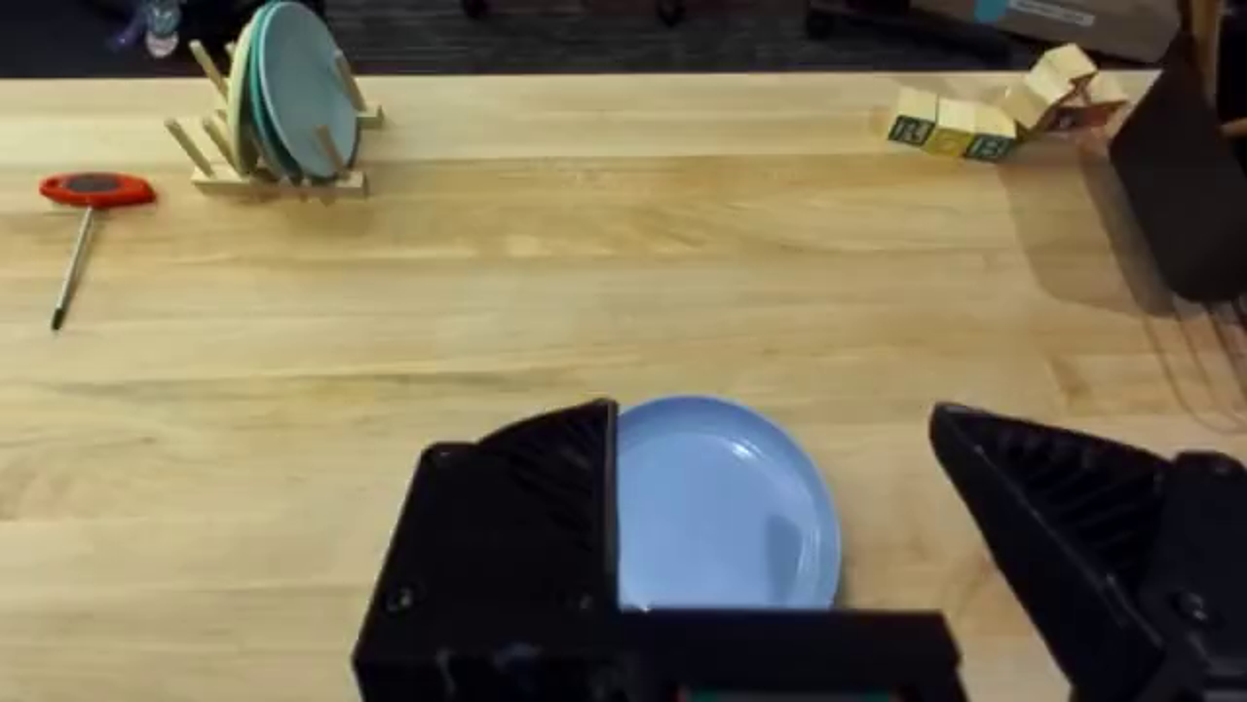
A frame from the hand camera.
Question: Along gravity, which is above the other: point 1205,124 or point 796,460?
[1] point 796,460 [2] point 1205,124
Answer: 2

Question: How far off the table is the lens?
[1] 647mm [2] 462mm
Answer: 2

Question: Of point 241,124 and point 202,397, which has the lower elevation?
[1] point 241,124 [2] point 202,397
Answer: 2

